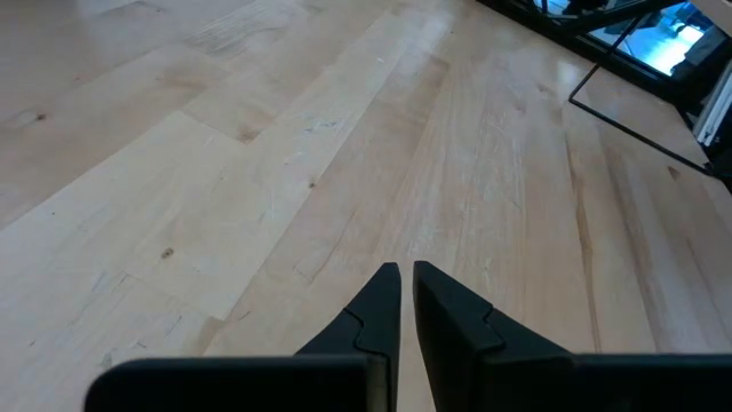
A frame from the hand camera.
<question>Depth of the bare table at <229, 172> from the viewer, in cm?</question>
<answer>20.5 centimetres.</answer>
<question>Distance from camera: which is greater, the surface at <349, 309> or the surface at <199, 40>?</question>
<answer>The surface at <199, 40>.</answer>
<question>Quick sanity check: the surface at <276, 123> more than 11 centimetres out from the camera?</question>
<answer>Yes.</answer>
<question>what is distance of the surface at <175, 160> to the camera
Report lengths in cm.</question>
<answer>19.7 centimetres.</answer>
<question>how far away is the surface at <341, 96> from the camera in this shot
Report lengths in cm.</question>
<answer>29.0 centimetres.</answer>
